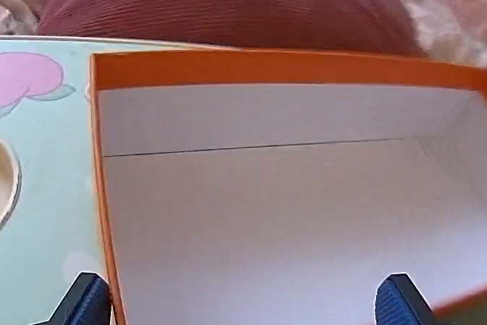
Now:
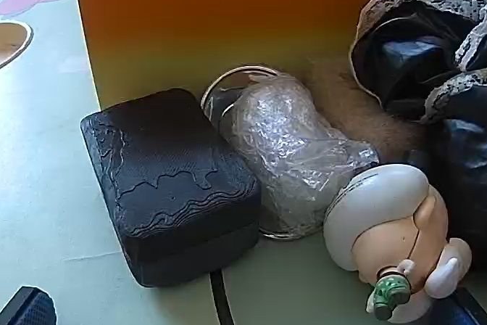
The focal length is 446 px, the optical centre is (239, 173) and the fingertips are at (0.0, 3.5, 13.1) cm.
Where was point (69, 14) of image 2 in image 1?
[62, 144]
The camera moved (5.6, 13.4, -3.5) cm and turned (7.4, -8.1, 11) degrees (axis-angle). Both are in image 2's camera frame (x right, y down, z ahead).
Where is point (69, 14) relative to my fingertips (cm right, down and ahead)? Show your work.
Match in image 1: (62, 144)
Lens distortion: too large to triangulate
Depth by eye ~ 27.4 cm
Right of the camera ~ -11.6 cm
Down from the camera ~ -10.8 cm
From the fingertips = (right, down, depth) - fingertips = (-11.6, -10.8, 27.4) - (0.0, 3.5, 13.1) = (-11.6, -14.3, 14.3) cm
Between the fingers? no
